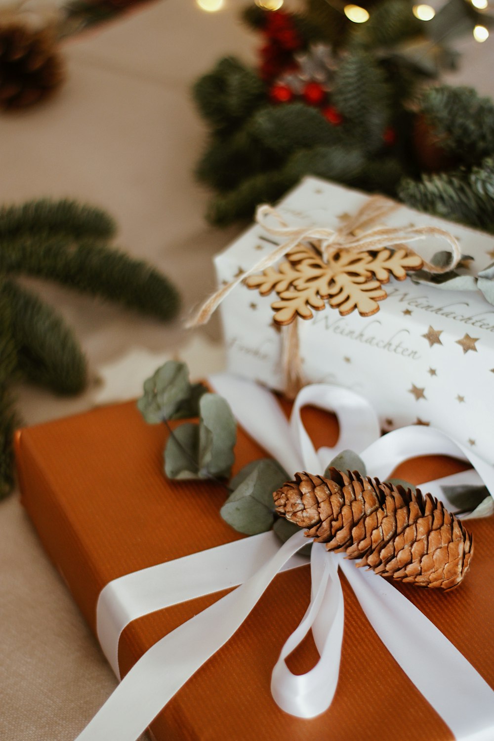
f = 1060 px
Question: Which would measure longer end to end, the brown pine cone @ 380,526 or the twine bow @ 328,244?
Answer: the twine bow

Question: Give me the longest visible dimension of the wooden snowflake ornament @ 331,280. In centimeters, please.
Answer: approx. 7 cm

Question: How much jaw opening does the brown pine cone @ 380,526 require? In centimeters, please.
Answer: approx. 3 cm

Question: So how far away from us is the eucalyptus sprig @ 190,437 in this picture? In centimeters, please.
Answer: approx. 46 cm

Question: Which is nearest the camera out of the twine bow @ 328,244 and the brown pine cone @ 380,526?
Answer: the brown pine cone

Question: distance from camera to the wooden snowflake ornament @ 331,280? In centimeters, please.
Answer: approx. 45 cm

